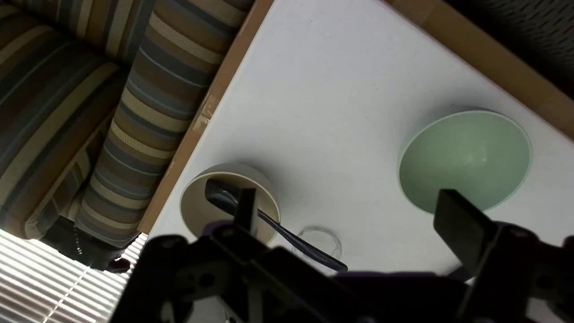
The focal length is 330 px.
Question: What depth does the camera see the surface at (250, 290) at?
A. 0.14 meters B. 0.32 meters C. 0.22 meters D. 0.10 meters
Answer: D

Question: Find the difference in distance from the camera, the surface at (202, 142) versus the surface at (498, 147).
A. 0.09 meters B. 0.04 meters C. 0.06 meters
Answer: A

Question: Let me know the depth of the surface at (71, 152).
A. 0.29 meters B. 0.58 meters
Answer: B

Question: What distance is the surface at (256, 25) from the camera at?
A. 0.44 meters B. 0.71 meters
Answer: A

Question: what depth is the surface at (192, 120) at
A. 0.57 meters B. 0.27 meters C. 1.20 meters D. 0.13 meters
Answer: A

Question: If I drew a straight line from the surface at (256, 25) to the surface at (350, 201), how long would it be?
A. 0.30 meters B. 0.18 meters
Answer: A

